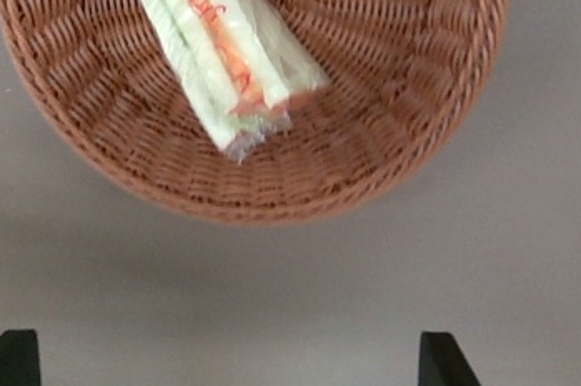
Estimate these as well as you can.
Q1. How should I move — left/right, up/down — so the gripper aims at the sandwich in cm? Roughly is fine. Say it as you would aloud.
A1. left two centimetres and up eight centimetres

Q2. In this picture, how far from the camera is the sandwich in cm? Roughly is fine. Say it as you would aloud.
A2. thirty-three centimetres

